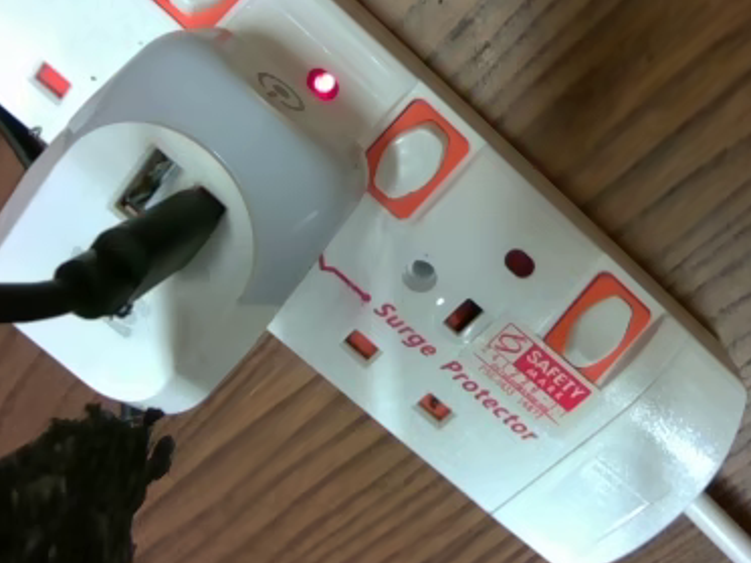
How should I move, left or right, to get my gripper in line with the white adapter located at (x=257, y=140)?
left
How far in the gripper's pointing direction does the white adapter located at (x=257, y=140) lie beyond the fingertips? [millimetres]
24
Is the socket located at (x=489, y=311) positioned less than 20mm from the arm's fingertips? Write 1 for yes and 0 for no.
0
